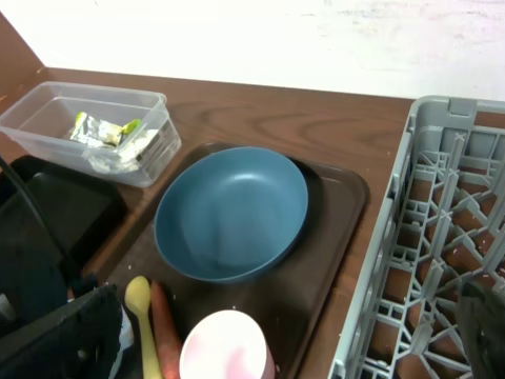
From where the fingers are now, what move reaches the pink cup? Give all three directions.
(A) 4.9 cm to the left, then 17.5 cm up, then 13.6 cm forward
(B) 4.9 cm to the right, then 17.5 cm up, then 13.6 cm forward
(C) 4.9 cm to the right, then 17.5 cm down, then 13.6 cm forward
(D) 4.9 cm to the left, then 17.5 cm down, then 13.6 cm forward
D
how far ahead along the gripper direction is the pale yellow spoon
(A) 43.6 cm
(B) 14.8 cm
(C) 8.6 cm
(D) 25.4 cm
D
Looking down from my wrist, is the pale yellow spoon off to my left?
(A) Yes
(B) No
A
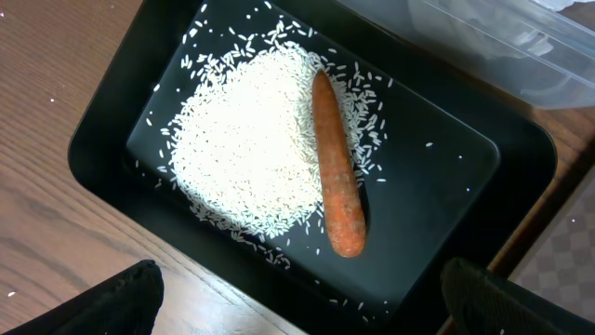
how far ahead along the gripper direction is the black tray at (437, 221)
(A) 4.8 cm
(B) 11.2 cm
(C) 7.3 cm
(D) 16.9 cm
B
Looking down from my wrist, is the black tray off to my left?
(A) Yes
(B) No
B
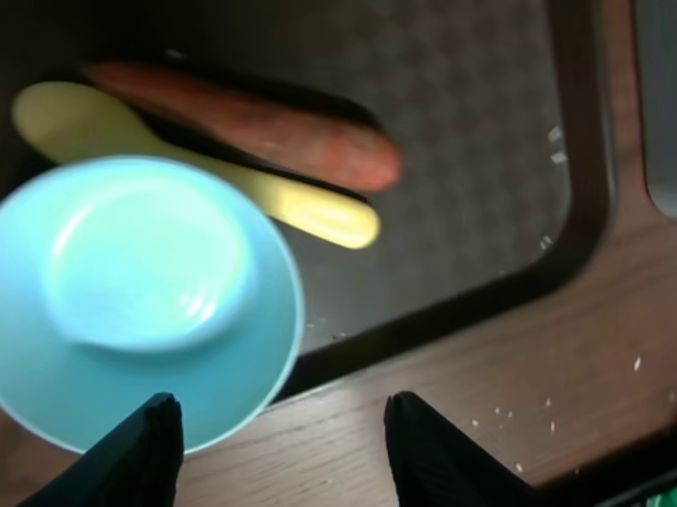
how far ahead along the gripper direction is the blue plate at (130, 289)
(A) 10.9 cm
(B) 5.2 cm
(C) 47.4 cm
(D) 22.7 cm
A
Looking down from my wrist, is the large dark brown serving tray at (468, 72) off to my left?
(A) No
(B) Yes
A
